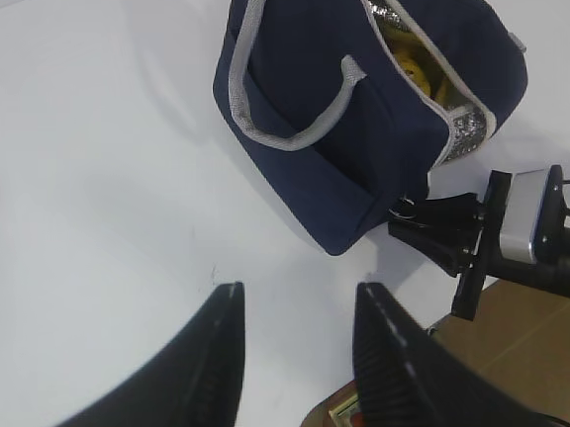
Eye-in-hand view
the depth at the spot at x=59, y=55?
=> Approx. 61.1 cm.
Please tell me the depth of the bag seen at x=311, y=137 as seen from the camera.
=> Approx. 40.6 cm.
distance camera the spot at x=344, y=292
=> Approx. 53.0 cm.
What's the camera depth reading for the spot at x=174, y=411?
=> Approx. 6.8 cm.
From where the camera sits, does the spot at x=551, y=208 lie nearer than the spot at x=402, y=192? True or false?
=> True.
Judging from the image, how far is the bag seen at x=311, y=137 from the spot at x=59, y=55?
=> Approx. 39.1 cm.
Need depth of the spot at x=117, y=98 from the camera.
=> Approx. 59.5 cm.
